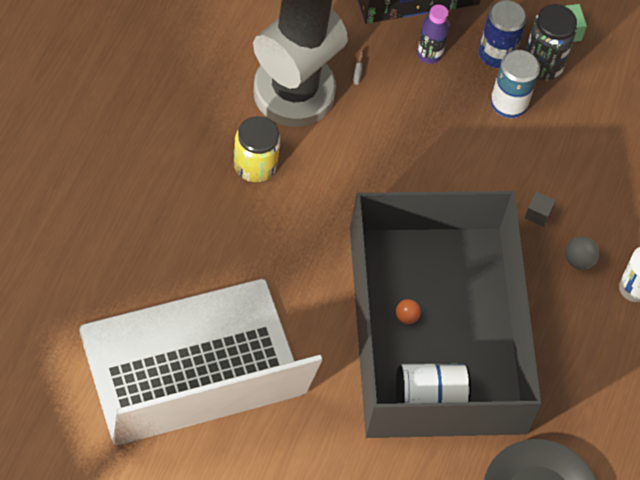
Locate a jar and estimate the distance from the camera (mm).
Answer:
(552, 39), 3233 mm

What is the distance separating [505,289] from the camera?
312.7 cm

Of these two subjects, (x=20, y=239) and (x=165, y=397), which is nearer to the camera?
(x=165, y=397)

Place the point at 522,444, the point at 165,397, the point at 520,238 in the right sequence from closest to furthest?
the point at 165,397, the point at 522,444, the point at 520,238

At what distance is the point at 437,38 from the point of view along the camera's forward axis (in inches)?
128.85

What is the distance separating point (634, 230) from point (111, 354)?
2.996 feet

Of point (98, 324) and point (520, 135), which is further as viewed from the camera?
point (520, 135)

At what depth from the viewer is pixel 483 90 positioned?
332.1 cm

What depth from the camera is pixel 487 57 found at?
10.912 ft

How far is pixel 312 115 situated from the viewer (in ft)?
10.594

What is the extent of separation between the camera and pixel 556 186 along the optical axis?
3.237 m

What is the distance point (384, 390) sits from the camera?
3.020 m

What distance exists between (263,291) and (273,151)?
0.774 ft

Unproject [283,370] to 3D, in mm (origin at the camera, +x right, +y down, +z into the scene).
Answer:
(-54, 195, 2810)

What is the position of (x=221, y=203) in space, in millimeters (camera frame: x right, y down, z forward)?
(-166, -61, 3167)

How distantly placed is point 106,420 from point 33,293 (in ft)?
0.845

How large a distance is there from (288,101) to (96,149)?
338mm

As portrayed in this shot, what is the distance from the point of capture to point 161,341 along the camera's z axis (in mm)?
3020
